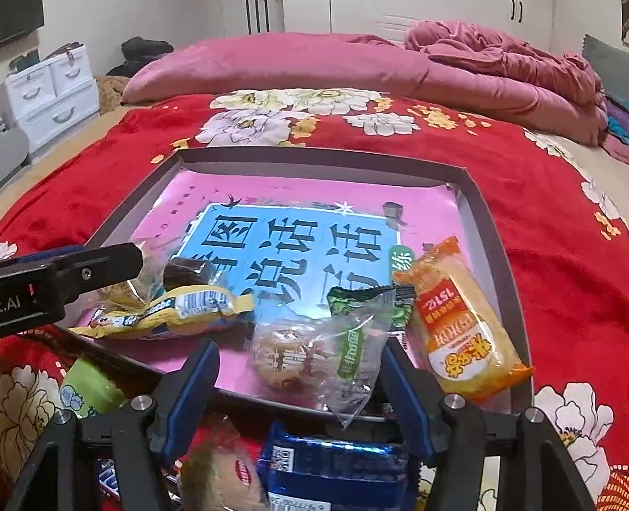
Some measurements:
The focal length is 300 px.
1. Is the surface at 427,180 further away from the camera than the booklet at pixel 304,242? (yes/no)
Yes
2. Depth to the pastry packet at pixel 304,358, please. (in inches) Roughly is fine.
Around 5in
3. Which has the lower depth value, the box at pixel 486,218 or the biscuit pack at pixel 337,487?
The biscuit pack
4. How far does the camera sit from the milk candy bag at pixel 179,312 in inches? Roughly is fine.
Around 6in
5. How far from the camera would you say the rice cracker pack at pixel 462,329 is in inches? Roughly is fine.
Around 5in
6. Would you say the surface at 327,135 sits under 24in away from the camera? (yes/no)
Yes
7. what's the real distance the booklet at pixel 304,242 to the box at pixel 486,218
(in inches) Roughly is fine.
Around 6in
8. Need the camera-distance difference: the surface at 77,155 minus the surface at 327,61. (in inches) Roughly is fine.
Around -6in
